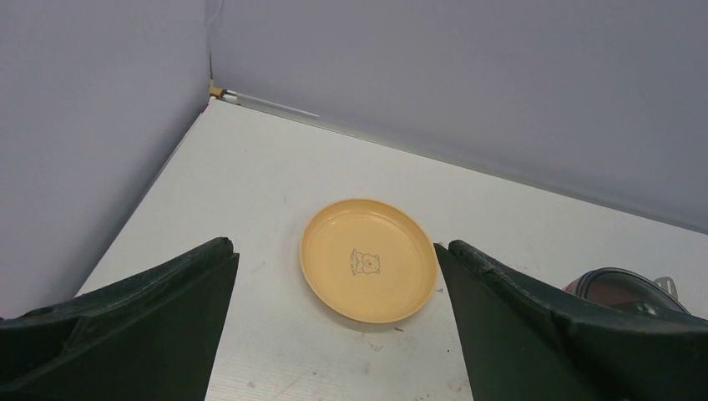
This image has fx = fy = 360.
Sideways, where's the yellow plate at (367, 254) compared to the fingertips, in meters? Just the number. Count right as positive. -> 0.026
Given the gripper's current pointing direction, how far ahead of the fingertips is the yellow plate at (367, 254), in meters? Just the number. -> 0.201
